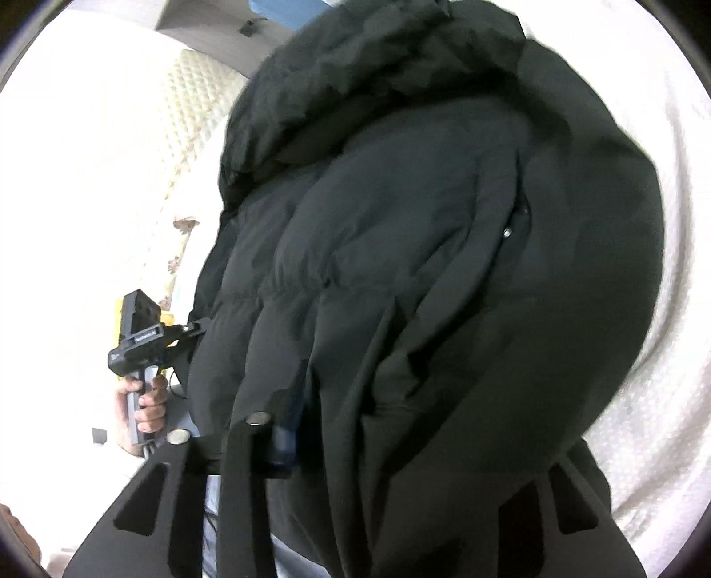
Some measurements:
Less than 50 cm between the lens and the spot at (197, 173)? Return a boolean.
false

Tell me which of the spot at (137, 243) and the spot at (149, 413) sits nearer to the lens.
The spot at (149, 413) is closest.

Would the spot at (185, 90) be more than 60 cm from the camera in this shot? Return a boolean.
true

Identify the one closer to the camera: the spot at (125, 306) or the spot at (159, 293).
The spot at (125, 306) is the nearer one.

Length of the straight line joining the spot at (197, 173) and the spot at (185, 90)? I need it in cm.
Around 50.9 cm, point to point.

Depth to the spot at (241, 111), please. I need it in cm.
About 25.8 cm from the camera.

